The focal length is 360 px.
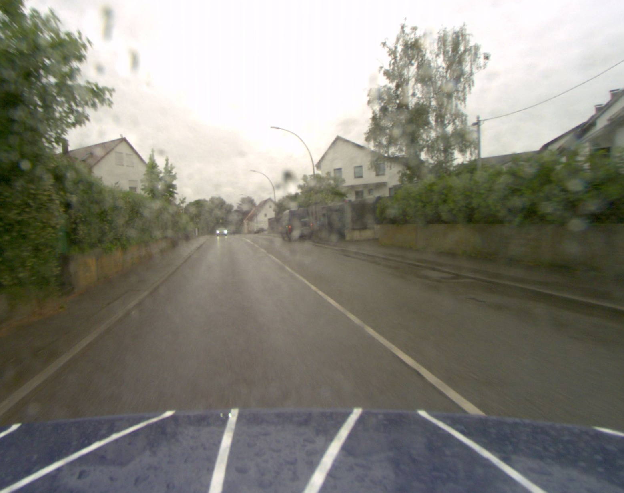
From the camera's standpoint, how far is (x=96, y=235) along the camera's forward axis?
8.70m

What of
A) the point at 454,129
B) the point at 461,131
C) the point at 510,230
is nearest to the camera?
the point at 510,230

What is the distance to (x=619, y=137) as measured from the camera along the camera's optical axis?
2081 centimetres

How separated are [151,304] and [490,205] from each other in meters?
10.2

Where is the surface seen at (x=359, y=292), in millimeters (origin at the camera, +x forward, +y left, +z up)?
(8920, -948, -1053)

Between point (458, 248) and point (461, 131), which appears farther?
point (461, 131)

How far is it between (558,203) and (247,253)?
13.8m

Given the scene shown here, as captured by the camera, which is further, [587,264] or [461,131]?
[461,131]

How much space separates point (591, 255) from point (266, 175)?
49366 mm

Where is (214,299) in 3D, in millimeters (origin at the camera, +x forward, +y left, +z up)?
(7860, 2222, -1174)

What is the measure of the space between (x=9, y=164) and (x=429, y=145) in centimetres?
2436

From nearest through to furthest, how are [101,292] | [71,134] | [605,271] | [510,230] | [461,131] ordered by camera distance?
[71,134], [101,292], [605,271], [510,230], [461,131]

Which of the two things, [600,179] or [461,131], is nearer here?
[600,179]

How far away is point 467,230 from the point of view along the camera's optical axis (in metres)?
13.1

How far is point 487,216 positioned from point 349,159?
3155cm

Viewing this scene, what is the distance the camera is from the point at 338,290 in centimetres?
918

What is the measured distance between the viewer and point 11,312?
15.5 feet

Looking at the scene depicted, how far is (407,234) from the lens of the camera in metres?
17.1

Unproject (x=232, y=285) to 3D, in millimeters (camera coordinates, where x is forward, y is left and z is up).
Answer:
(9602, 2220, -1048)

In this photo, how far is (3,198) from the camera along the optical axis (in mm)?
4253

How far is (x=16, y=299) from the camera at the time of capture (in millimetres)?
4947

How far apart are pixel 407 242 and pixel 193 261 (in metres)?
9.36

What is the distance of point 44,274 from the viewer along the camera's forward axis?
5887 mm
